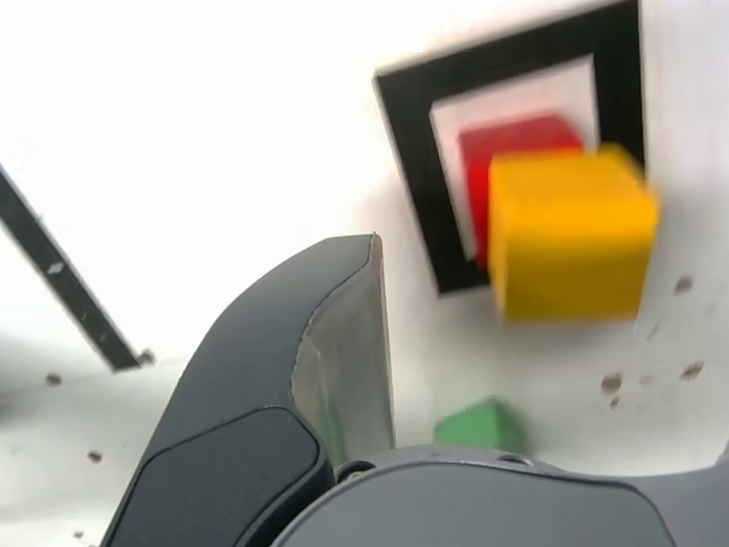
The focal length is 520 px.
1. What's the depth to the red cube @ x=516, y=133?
19.7 cm
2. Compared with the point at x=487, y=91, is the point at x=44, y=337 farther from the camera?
yes
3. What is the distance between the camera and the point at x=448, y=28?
19.2 cm
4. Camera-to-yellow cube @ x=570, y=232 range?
14.5 cm
